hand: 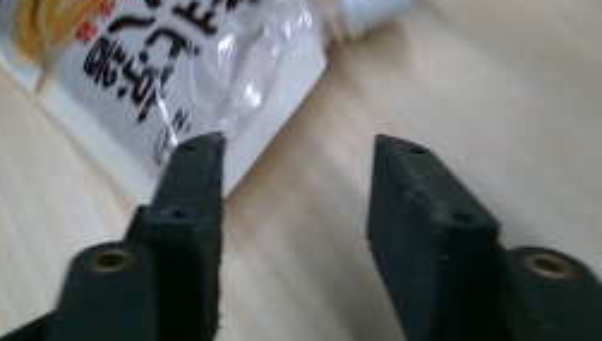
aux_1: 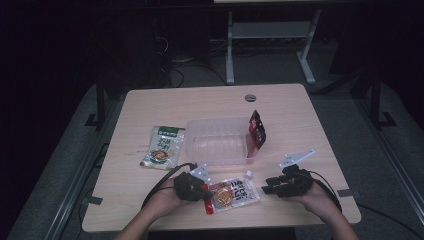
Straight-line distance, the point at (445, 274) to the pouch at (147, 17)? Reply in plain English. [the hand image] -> Straight-line distance, the point at (445, 274) to the pouch at (147, 17): 5.1 inches.
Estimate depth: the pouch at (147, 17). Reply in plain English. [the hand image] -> Relative to the camera, the pouch at (147, 17) sits at a depth of 6.4 inches.
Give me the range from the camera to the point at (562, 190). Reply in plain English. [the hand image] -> As far as I can tell, the point at (562, 190) is 5.4 inches from the camera.
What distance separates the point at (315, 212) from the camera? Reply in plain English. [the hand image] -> The camera's distance to the point at (315, 212) comes out to 5.8 inches.
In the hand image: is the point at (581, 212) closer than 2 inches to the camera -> Nope.
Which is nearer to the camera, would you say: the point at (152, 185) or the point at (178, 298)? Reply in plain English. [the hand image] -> Comparing how far the point at (152, 185) and the point at (178, 298) are from the camera, the nearer is the point at (178, 298).
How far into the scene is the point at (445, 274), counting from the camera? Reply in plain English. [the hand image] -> The distance between the lens and the point at (445, 274) is 3.0 inches.
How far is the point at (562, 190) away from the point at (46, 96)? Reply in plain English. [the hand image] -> The segment joining the point at (562, 190) and the point at (46, 96) has a length of 6.4 inches.
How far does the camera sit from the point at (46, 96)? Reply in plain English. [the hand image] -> The depth at the point at (46, 96) is 7.0 inches.
